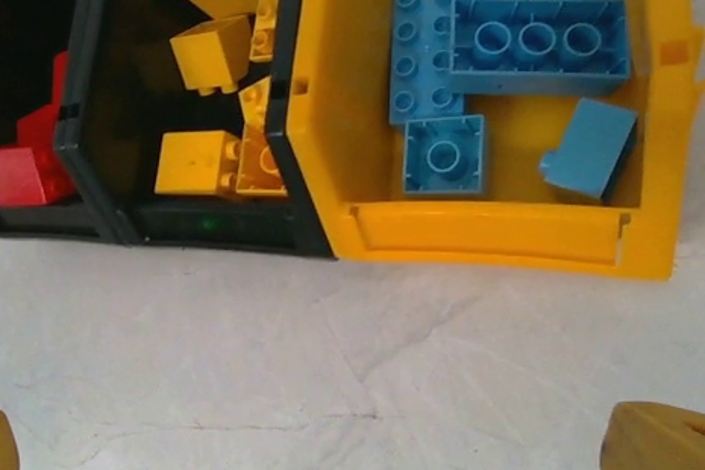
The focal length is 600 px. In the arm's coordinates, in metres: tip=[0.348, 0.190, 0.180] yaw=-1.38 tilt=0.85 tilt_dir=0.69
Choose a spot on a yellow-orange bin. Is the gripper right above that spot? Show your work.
Yellow-orange bin: at (487, 232)
Where the gripper would land: (507, 399)
Offset right in the image ~ 0.007 m (as if seen from straight overhead; perspective puts the point's pixel left of the landing spot)
Offset up in the image ~ 0.058 m
Image right, in the arm's axes = (cos(yaw), sin(yaw)) = (cos(-1.38), sin(-1.38)) = (0.190, -0.982)
Image up, in the arm's axes = (-sin(yaw), cos(yaw)) = (0.982, 0.190)
Move = offset right * image right + offset up * image up = 0.007 * (0.190, -0.982) + 0.058 * (0.982, 0.190) = (0.058, 0.004) m
Goal = tip + move = (0.348, 0.190) + (0.058, 0.004) = (0.406, 0.194) m
Distance to move = sqrt(0.058**2 + 0.004**2) = 0.058 m
Lined up (within 0.02 m)? 0.058 >= 0.02, so no
